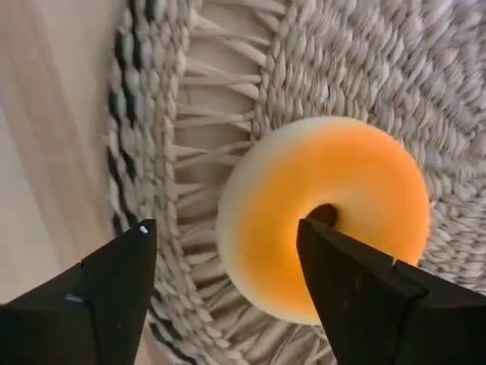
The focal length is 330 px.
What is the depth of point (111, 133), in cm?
13.4
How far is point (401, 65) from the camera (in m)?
0.138
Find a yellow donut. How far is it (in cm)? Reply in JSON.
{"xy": [328, 161], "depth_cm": 11.7}
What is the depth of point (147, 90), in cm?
13.1
